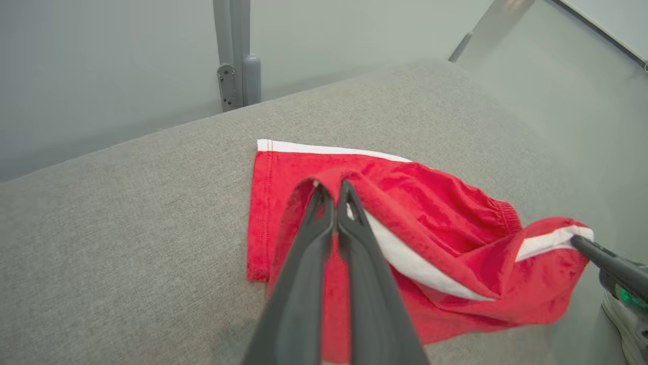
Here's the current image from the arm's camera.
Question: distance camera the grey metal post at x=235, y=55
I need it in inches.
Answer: 21.3

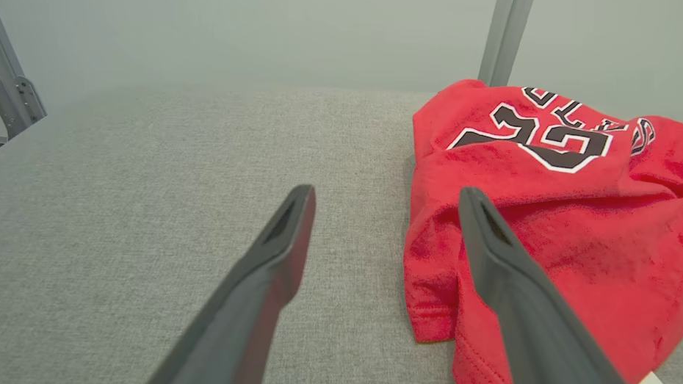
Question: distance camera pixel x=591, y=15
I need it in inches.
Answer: 25.8

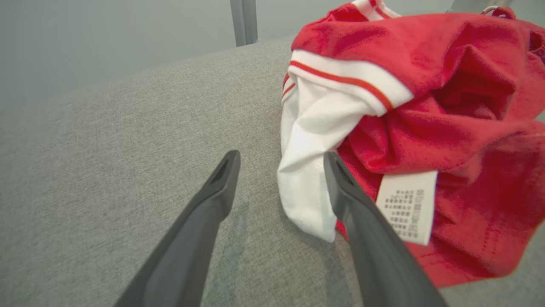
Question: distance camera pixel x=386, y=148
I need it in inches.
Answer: 4.3

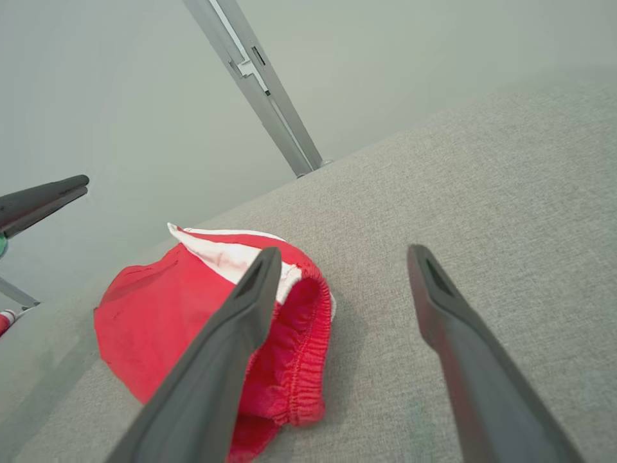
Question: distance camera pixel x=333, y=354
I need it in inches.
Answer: 7.9

